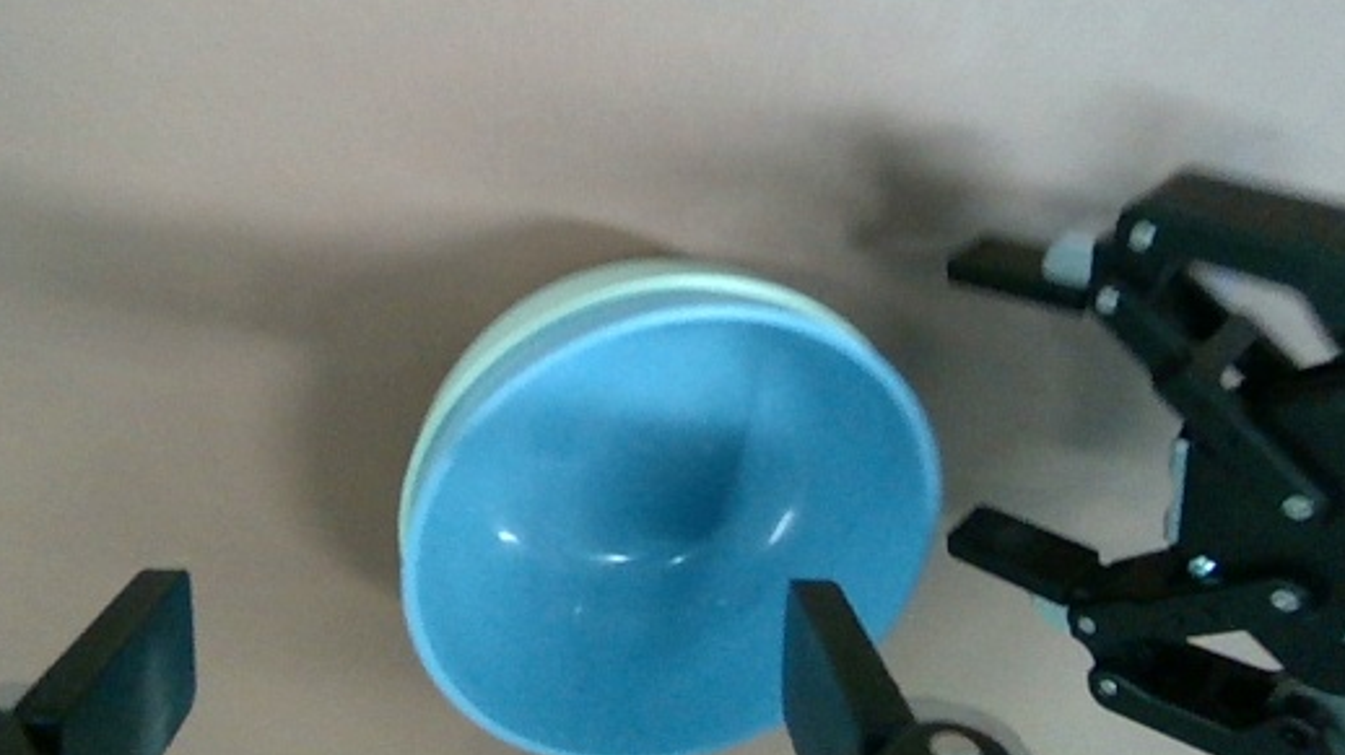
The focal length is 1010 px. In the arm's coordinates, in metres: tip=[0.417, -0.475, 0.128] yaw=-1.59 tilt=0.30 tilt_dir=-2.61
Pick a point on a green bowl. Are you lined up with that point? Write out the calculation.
Green bowl: at (518, 323)
Where the gripper would land: (457, 417)
Offset right in the image ≈ 0.018 m
Offset up in the image ≈ 0.012 m
Image right, in the arm's axes = (cos(yaw), sin(yaw)) = (cos(-1.59), sin(-1.59)) = (-0.019, -1.000)
Image up, in the arm's axes = (-sin(yaw), cos(yaw)) = (1.000, -0.019)
Move = offset right · image right + offset up · image up = 0.018 · (-0.019, -1.000) + 0.012 · (1.000, -0.019) = (0.012, -0.018) m
Target = tip + move = (0.417, -0.475) + (0.012, -0.018) = (0.429, -0.493) m
Length of the move = √(0.012² + (-0.018)²) = 0.022 m
Lined up (within 0.02 m)? 0.022 ≥ 0.02, so no
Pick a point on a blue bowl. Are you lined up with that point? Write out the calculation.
Blue bowl: at (671, 533)
Where the gripper would land: (457, 417)
Offset right in the image ≈ 0.064 m
Offset up in the image ≈ -0.069 m
Image right, in the arm's axes = (cos(yaw), sin(yaw)) = (cos(-1.59), sin(-1.59)) = (-0.019, -1.000)
Image up, in the arm's axes = (-sin(yaw), cos(yaw)) = (1.000, -0.019)
Move = offset right · image right + offset up · image up = 0.064 · (-0.019, -1.000) + (-0.069) · (1.000, -0.019) = (-0.070, -0.063) m
Target = tip + move = (0.417, -0.475) + (-0.070, -0.063) = (0.347, -0.538) m
Length of the move = √((-0.070)² + (-0.063)²) = 0.094 m
Lined up (within 0.02 m)? 0.094 ≥ 0.02, so no
